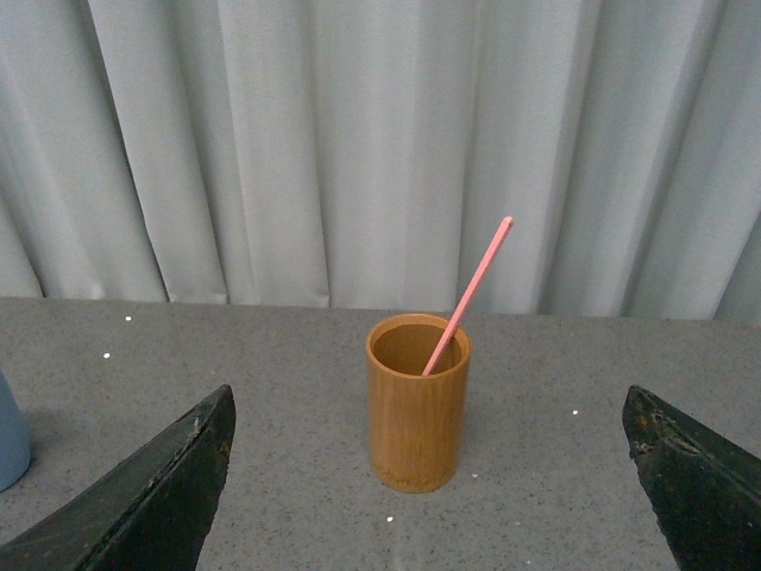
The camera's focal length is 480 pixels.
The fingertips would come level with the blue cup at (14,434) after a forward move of 20.6 cm.
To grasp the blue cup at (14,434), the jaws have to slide left.
